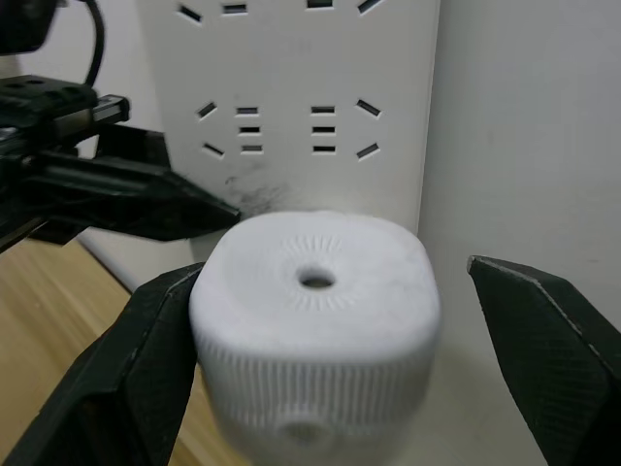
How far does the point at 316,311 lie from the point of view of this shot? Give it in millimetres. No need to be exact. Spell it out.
Seventy-five millimetres.
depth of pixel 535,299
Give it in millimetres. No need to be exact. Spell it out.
Seventy-three millimetres.
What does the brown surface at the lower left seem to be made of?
It seems to be wood or a wood-look material.
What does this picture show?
A white rounded object with a hole in its top and ribbed sides sits between dark gripper fingers, in front of a white panel of socket slots.
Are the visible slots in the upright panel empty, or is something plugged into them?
The visible slots are empty.
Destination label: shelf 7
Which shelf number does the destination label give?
Shelf 7
